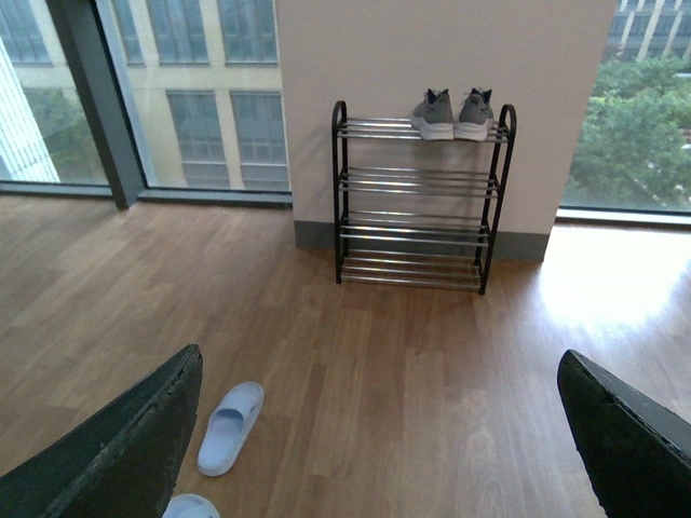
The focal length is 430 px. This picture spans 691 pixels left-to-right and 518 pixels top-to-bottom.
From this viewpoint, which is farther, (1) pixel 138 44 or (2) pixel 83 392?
(1) pixel 138 44

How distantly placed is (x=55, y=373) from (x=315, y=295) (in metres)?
0.729

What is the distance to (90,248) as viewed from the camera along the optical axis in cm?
164.6

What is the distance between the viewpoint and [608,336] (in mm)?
1204

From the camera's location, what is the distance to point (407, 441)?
0.926 metres

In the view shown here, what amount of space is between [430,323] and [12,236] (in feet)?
5.555

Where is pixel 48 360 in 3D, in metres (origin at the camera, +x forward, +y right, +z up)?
(1.135, -0.794, -0.258)

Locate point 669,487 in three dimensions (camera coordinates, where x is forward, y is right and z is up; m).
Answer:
(0.069, 0.052, -0.036)

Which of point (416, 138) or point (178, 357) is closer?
point (178, 357)

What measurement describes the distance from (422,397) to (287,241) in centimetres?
87.4

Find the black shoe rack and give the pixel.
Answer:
(418,196)

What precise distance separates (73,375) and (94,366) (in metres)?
0.049

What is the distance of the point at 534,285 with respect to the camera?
4.634ft

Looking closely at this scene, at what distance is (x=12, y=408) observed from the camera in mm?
1001

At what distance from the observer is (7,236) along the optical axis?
5.667ft

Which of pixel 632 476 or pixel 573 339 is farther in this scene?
pixel 573 339

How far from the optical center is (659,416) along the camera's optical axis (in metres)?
0.075

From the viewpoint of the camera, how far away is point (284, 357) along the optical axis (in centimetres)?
113.0
